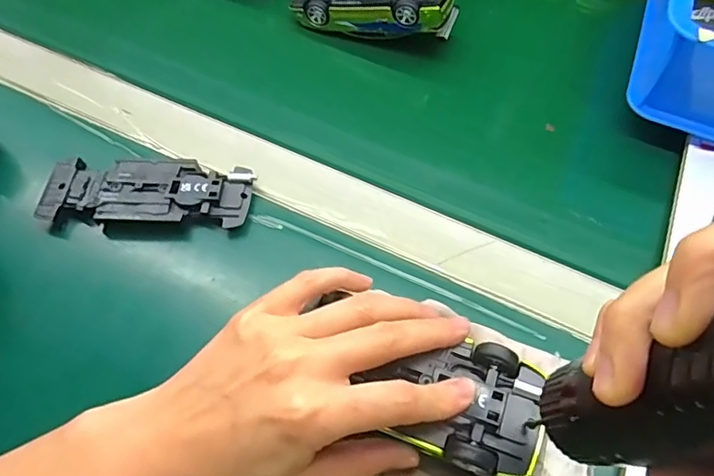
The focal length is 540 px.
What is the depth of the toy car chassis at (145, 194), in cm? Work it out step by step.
Edges: (42, 192), (252, 197)
Actual size ~ 13.1 cm
Size in pixels = sqrt((252 - 42)**2 + (197 - 192)**2) = 210 px
Distance from the camera = focal length * actual size / size in pixels = 540 * 13.1 / 210 = 33.7 cm
